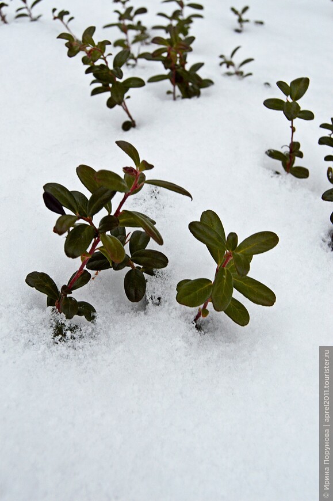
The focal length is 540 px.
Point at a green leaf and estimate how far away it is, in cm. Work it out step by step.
Position in the image: (169, 186)
Opposite edges: (148, 179), (191, 195)
Apparent size = √((191 - 148)² + (195 - 179)²) = 46 px
Physical size ≈ 2.2 cm
Distance from the camera = focal length × physical size / apparent size = 540 × 2.2 / 46 = 25.8 cm
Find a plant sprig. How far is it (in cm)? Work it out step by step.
Position in the image: (103, 234)
Opposite edges: (68, 317), (137, 151)
Apparent size = √((137 - 68)² + (317 - 151)²) = 180 px
Physical size ≈ 8.8 cm
Distance from the camera = focal length × physical size / apparent size = 540 × 8.8 / 180 = 26.4 cm
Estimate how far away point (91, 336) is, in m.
0.282
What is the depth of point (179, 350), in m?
0.278
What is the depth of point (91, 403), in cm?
25.3
